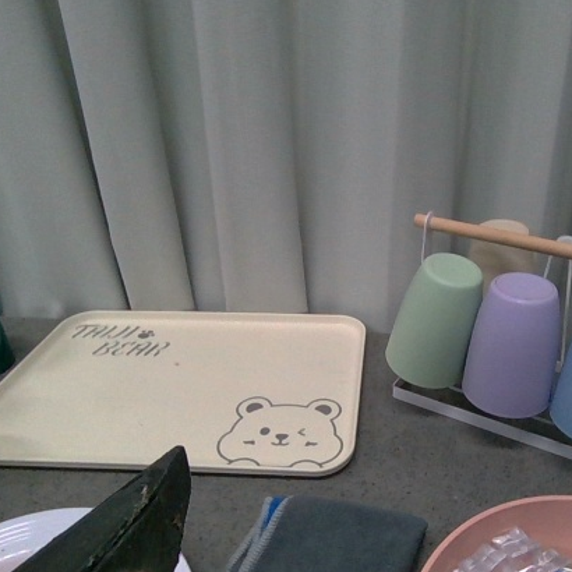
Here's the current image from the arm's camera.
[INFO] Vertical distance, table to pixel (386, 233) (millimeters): 133
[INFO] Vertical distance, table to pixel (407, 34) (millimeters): 335
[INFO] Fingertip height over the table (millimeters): 284
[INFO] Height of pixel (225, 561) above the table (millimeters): 0
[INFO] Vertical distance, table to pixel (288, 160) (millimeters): 213
